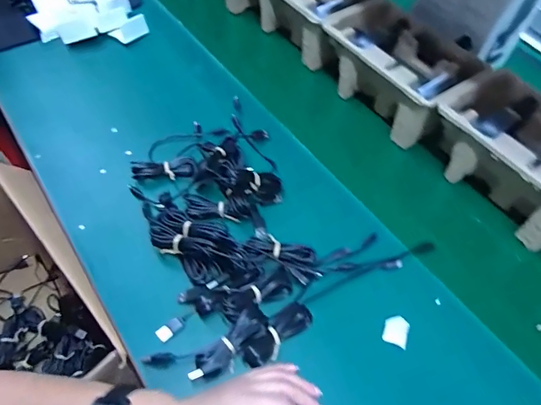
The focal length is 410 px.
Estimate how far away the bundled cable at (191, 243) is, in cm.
49.8
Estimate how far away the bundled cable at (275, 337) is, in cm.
44.7
